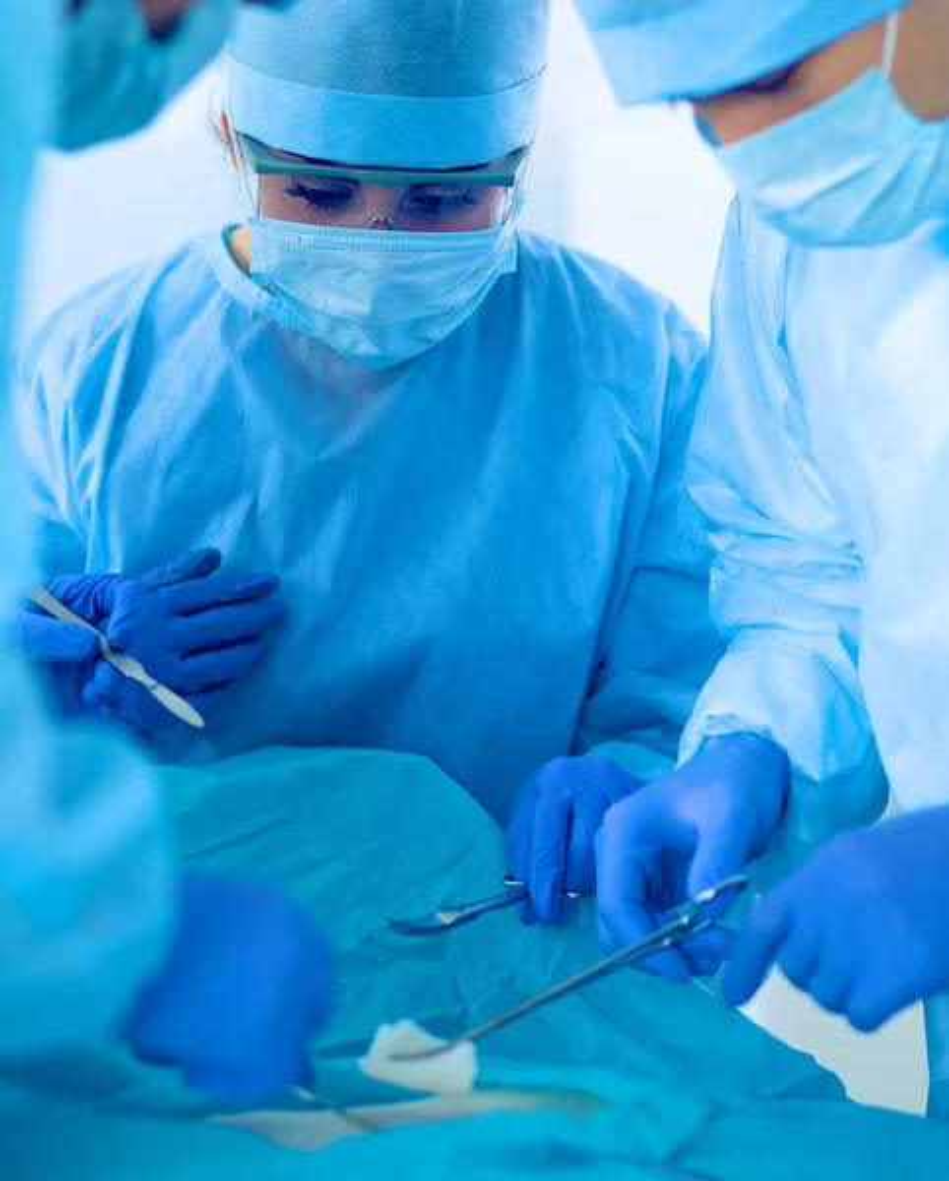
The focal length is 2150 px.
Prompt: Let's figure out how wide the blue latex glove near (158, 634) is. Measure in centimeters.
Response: roughly 8.5 centimeters

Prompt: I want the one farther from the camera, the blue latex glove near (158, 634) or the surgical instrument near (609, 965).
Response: I think the blue latex glove.

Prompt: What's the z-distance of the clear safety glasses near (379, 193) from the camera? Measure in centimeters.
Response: 115.5 centimeters from the camera.

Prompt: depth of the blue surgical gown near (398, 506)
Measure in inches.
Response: That's 48.5 inches.

